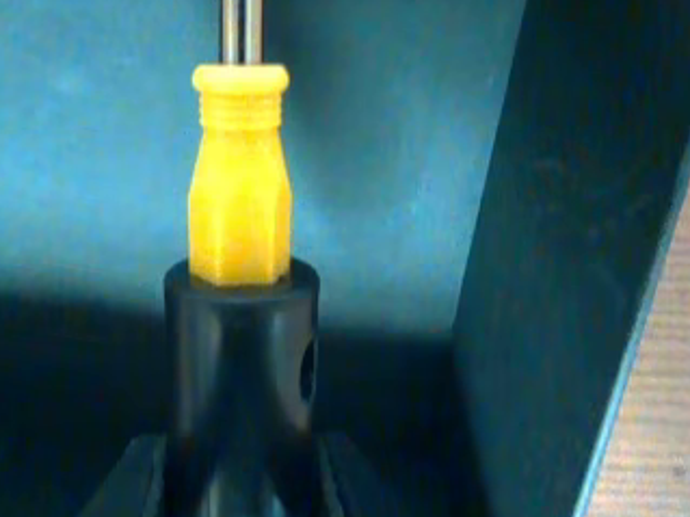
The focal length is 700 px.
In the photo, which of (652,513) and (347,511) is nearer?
(347,511)

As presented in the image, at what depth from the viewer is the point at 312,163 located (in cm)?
18.7

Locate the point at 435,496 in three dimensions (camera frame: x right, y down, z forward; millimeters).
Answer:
(23, 64, 196)

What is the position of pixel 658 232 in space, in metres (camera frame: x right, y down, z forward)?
(0.050, -0.004, 0.123)

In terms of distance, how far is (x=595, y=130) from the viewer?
14.4cm

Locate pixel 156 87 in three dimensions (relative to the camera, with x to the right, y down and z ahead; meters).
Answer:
(-0.048, -0.044, 0.174)

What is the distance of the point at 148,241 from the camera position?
18.5 cm

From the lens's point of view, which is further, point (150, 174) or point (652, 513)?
point (652, 513)

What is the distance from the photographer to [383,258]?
0.651 feet

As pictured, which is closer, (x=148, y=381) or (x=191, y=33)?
(x=191, y=33)

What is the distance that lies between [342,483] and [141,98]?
12.7 cm

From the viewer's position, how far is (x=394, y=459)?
0.208 m

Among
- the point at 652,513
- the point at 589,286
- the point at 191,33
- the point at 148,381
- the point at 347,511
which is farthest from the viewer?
the point at 652,513

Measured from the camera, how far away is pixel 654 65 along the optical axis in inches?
5.09

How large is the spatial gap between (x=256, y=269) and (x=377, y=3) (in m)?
0.117

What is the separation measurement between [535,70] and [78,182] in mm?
117

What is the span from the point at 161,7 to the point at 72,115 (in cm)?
3.6

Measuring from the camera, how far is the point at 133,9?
16.7cm

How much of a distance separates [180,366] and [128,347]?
0.120 metres

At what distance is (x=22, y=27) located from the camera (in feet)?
0.536

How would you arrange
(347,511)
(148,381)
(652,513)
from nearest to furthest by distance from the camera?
(347,511) → (148,381) → (652,513)

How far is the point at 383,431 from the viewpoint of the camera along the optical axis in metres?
0.214
